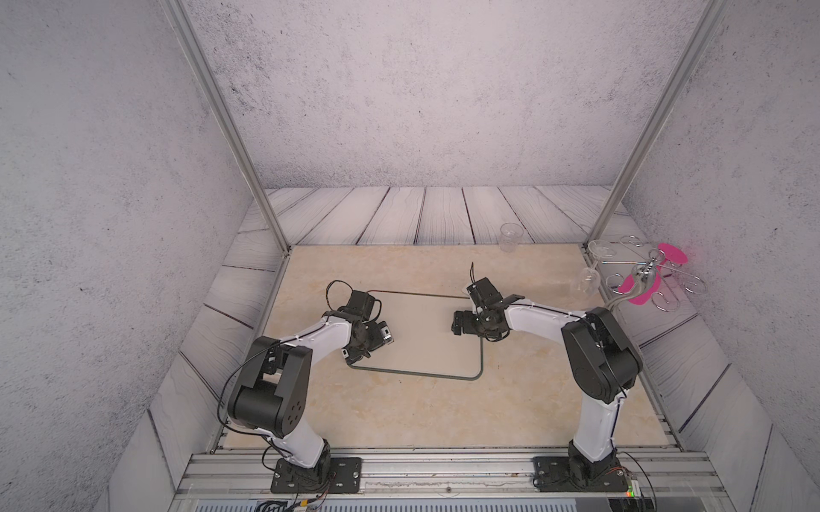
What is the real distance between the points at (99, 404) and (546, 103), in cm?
117.4
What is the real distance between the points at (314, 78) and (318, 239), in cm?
58.3
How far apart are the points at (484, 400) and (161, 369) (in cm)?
75.5
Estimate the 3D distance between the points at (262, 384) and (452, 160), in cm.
80.9
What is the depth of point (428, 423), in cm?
82.6
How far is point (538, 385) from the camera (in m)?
0.89
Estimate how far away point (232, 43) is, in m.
0.78
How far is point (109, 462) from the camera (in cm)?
57.0
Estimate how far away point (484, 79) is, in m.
0.84
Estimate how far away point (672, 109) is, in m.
0.86
